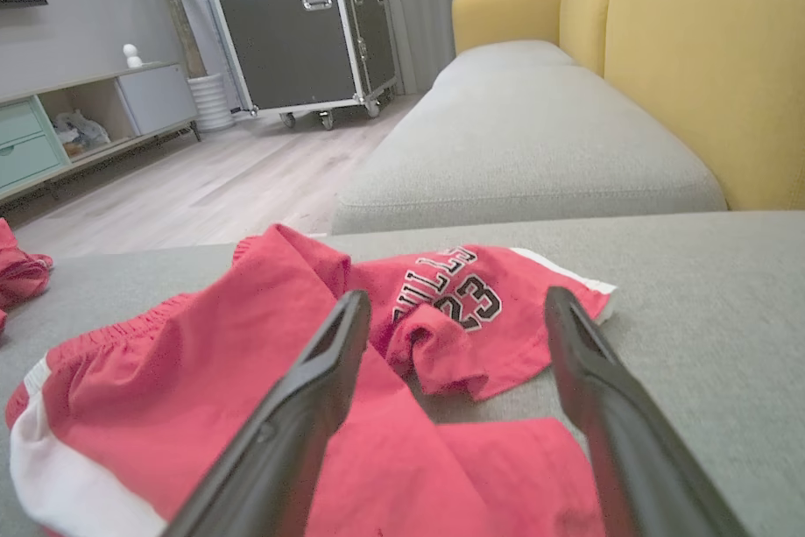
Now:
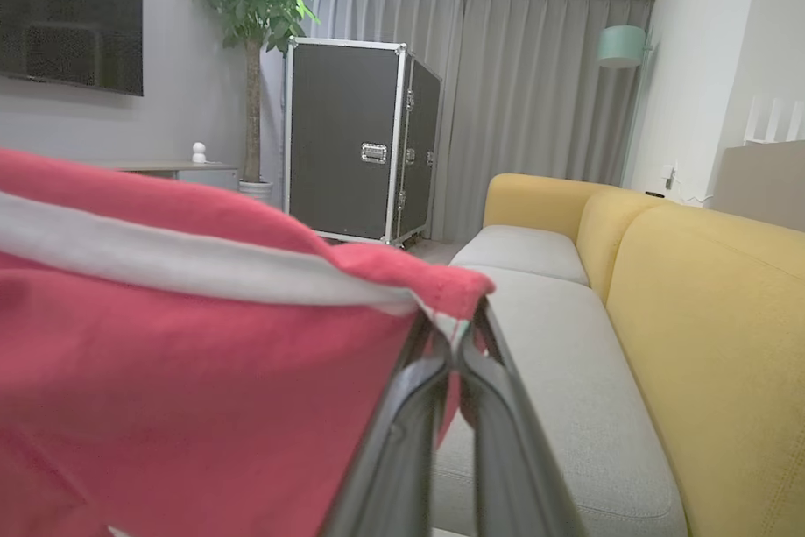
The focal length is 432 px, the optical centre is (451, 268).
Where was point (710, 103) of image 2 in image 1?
out of view
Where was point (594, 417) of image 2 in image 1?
[614, 134]
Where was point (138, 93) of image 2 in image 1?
[41, 1]
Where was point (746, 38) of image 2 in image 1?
out of view
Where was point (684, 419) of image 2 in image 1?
[706, 108]
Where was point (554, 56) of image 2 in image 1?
out of view
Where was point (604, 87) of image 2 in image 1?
out of view
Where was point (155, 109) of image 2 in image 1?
[67, 16]
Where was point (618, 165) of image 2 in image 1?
out of view
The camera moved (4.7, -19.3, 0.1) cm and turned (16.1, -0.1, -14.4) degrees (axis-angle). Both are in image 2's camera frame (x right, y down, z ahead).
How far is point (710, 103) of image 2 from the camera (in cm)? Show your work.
Match in image 1: out of view, so can't triangulate
Depth ≈ 167.1 cm
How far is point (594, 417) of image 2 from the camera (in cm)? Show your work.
Match in image 1: (614, 134)
Lens distortion: small
Without the rotation = (614, 134) rotated by (-16.1, 0.1, 14.4) degrees = (622, 301)
Parallax in y = 301 - 417 = -116 px
Pixels from centre = 301 - 268 = 33 px
Depth = (focal length × move down - pixels from centre × move ahead) / parallax = (432 × (-19.3) - 33 × 0.1) / (-116) = (-8337.6 - 3.3) / (-116) = -8340.9 / (-116) = 71.9 cm
